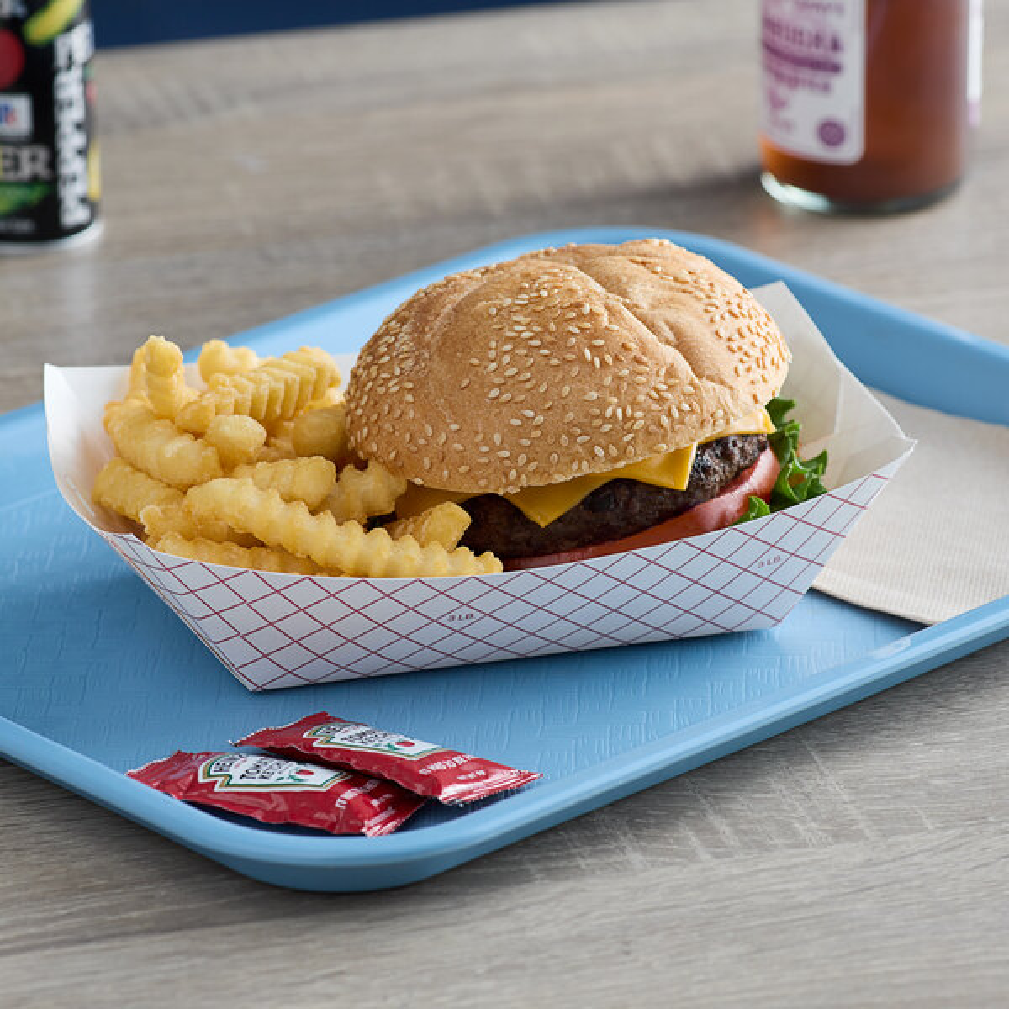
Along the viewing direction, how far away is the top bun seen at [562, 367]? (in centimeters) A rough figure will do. Approx. 64 cm
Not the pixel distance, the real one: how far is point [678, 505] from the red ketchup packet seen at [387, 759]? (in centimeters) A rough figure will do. Approx. 11 cm
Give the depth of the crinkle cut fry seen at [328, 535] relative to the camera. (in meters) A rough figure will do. Approx. 0.62 m
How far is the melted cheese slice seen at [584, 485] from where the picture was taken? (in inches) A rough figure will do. Approx. 25 in
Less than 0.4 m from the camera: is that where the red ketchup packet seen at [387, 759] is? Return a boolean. False
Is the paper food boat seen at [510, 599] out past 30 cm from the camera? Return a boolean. True
